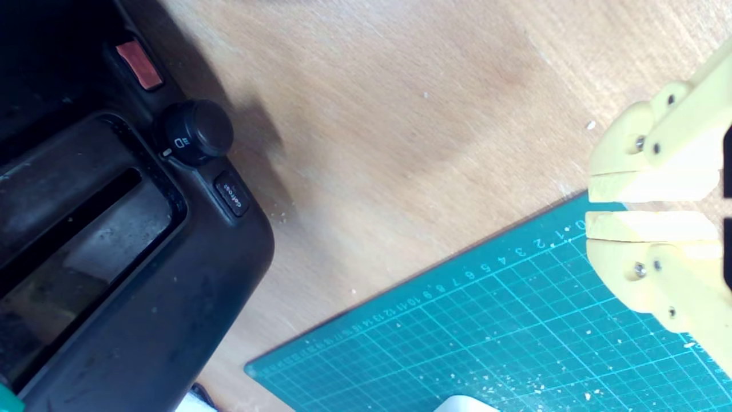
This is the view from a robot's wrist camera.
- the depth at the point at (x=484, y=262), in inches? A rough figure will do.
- 12 in
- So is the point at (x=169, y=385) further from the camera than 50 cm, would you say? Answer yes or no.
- No
